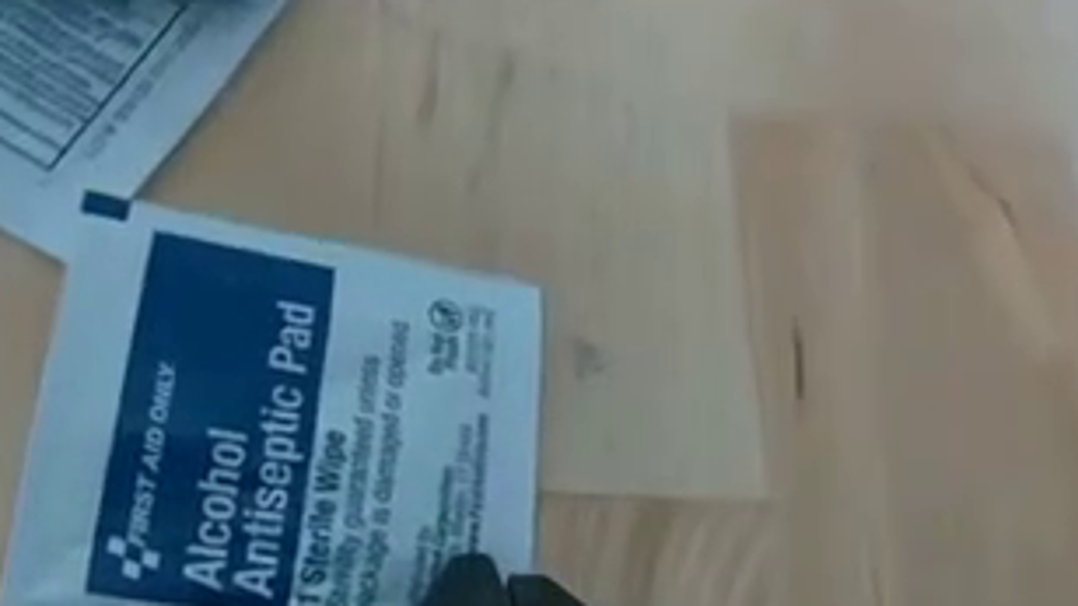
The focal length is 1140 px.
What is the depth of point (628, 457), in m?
0.128
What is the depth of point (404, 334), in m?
0.128
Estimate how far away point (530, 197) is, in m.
0.139
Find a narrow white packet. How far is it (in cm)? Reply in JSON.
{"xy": [288, 408], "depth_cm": 12.2}
